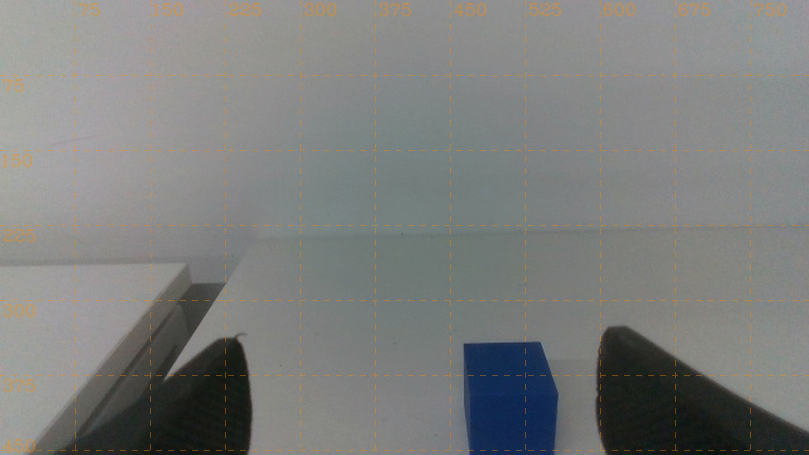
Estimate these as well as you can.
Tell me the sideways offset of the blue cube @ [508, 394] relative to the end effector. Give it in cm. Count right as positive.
5.4

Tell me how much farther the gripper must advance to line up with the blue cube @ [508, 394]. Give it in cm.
16.2

